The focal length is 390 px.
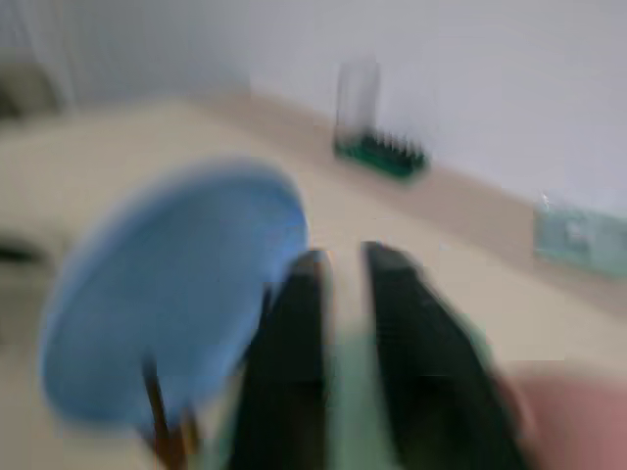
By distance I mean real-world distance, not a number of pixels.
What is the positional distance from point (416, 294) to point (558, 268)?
0.524 m

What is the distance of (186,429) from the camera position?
26.3 cm

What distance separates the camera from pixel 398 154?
706 mm

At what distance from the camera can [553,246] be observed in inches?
20.65

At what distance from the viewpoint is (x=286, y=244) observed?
28.2 cm

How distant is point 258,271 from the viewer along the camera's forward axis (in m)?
0.277

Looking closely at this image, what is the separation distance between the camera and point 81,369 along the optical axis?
198mm

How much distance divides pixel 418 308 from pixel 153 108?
0.880 m

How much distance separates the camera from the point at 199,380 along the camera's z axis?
0.265 metres

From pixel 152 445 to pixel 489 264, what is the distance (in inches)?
16.46

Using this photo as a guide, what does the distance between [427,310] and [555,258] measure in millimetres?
532

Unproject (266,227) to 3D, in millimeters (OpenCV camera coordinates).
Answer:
(-28, -5, 265)

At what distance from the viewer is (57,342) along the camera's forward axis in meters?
0.182

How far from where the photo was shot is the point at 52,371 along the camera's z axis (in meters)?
0.186

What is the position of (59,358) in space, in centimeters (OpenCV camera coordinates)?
(-12.2, 6.0, 18.6)

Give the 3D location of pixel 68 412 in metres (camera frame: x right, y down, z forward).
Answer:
(-0.126, 0.093, 0.200)
